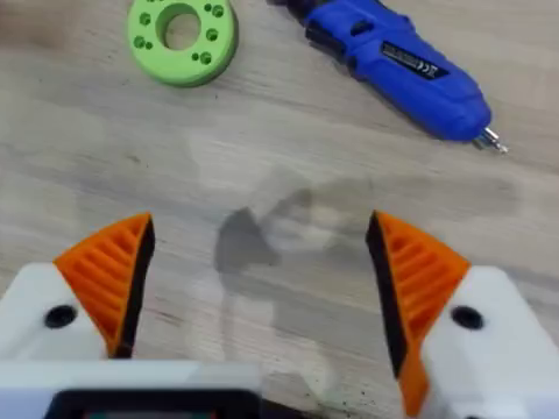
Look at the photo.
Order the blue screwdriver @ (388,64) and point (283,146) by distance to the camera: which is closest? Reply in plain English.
The nearer one is the blue screwdriver @ (388,64).
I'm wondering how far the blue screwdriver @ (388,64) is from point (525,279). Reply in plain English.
About 8.0 in, straight-line.
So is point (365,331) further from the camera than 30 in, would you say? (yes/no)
no
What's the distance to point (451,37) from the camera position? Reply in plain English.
The depth is 13.7 in.
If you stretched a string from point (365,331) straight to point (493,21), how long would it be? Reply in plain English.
About 10.6 in, straight-line.
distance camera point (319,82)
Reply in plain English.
The depth is 13.9 in.
